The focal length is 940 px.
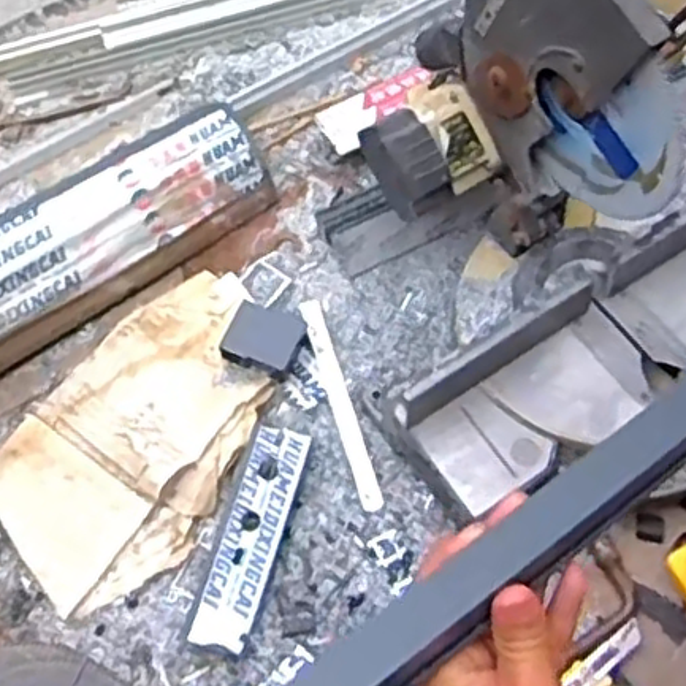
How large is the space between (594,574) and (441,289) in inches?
13.08

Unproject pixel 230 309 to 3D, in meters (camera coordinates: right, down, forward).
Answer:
(-0.124, -0.040, 1.048)

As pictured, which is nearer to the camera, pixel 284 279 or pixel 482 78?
pixel 482 78

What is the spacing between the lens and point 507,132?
0.885 metres

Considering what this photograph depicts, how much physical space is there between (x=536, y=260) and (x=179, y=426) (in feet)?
1.332

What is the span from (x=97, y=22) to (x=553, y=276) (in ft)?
2.347

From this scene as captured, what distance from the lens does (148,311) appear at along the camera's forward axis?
1.054m

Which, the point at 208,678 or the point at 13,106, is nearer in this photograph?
the point at 208,678

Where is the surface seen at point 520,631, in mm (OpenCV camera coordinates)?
(86, 136, 469)

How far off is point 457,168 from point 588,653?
457 millimetres

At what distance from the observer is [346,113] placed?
3.625 feet

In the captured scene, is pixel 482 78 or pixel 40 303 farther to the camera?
pixel 40 303

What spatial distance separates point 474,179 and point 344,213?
7.71 inches

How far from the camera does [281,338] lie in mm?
1017

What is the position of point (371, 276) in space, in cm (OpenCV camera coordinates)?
(3.3, -7.8, 105.6)

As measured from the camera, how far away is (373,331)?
102.6 cm

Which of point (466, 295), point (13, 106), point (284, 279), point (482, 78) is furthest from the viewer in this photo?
point (13, 106)

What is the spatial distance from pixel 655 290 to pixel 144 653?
0.610m

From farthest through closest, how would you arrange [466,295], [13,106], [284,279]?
[13,106] → [284,279] → [466,295]

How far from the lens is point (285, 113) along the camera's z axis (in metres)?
1.160

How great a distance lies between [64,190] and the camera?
1.014 metres

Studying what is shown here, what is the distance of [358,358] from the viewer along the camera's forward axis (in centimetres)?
101.3

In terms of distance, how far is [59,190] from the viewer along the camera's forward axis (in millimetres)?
1020
